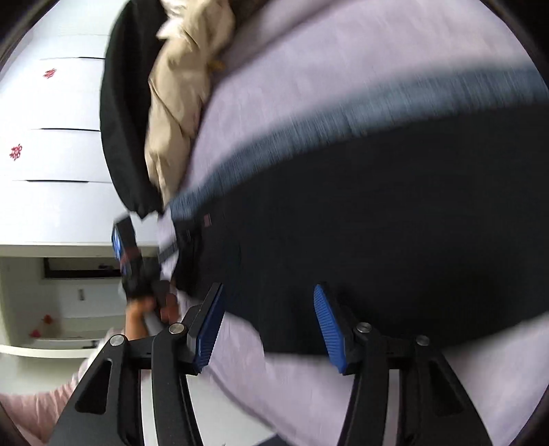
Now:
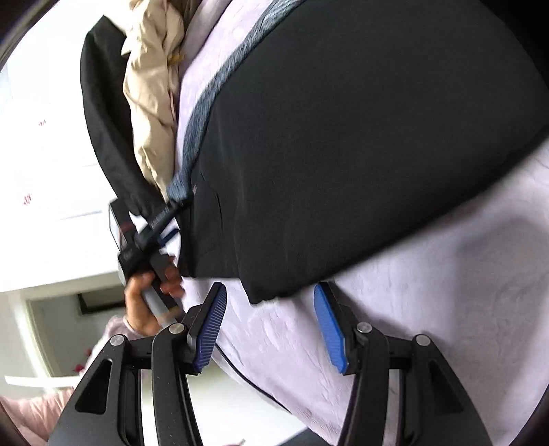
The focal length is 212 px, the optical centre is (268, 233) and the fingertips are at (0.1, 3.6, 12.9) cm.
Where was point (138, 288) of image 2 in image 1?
[140, 313]
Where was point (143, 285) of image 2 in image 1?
[144, 310]
